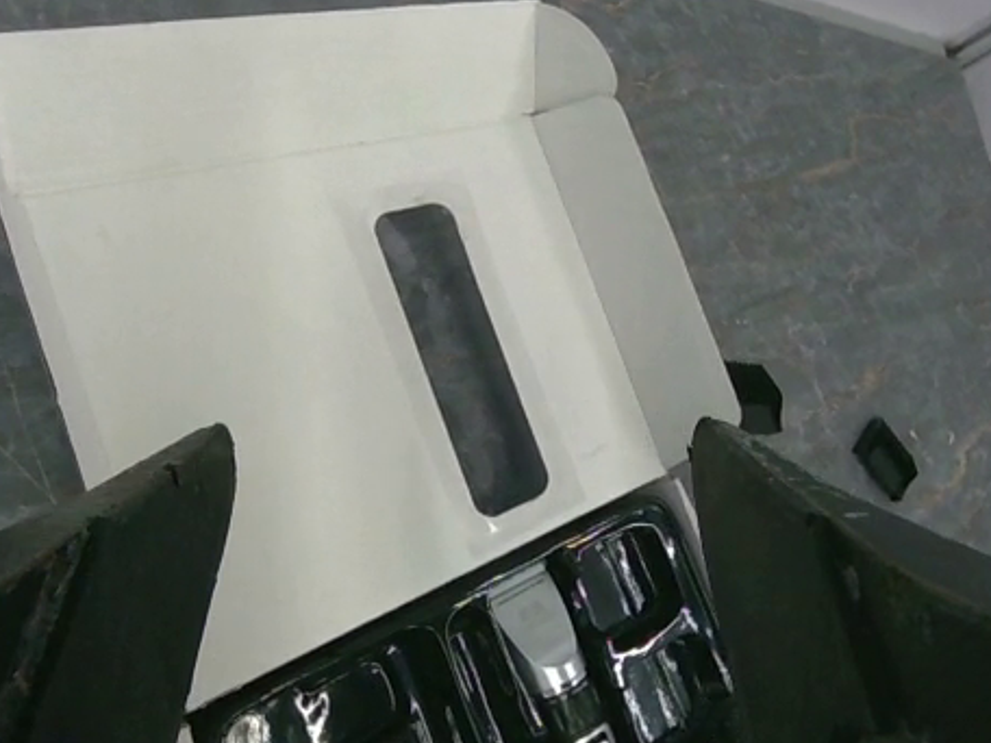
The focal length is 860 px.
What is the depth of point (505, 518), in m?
0.40
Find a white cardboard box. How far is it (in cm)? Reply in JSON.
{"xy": [190, 174], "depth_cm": 36.4}
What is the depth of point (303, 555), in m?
0.35
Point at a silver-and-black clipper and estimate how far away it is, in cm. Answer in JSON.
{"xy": [529, 609], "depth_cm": 41.2}
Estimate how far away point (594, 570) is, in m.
0.43
